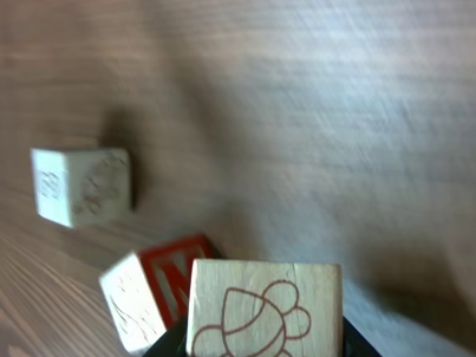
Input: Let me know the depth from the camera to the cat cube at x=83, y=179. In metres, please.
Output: approximately 0.153 metres
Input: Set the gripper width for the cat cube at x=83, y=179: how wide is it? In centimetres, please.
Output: approximately 3.9 centimetres
